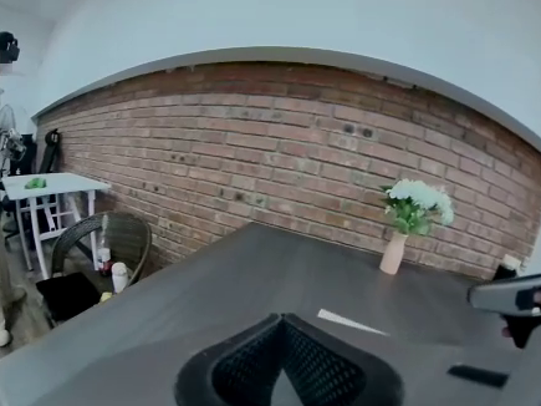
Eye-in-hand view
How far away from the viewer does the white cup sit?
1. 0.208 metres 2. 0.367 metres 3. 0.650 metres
3.
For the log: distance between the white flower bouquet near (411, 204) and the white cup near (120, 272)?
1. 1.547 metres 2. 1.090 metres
2.
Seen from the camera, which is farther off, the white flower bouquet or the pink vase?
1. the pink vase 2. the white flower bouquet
1.
